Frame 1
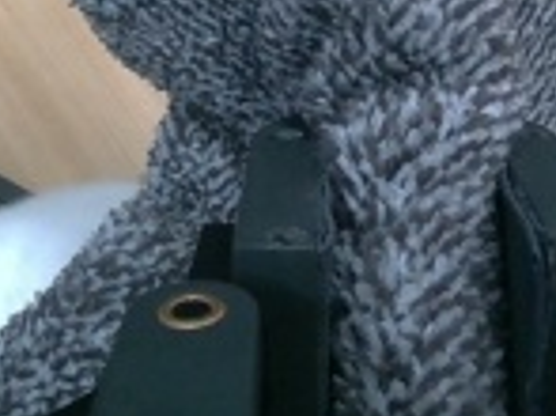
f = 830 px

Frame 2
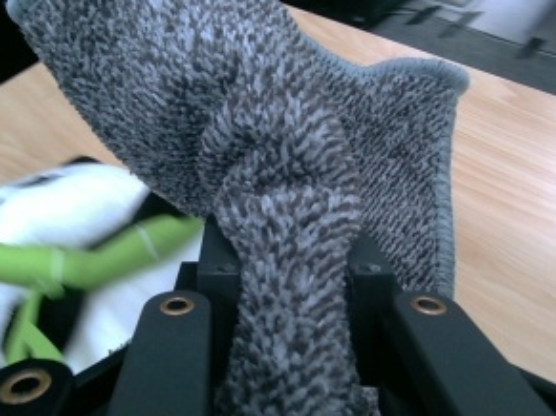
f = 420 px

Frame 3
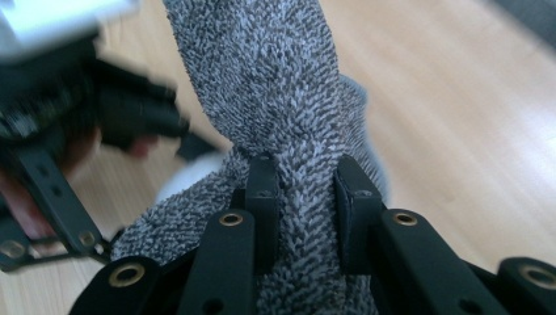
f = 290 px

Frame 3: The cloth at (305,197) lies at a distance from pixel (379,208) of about 20 mm.
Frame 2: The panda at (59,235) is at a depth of 200 mm.
